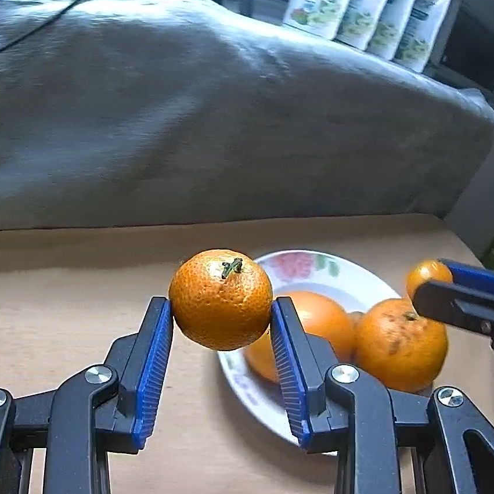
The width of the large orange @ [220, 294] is 3.4 centimeters.
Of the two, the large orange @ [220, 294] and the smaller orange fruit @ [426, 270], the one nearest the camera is the large orange.
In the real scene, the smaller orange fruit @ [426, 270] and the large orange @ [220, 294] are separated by 11.1 centimeters, point to point.
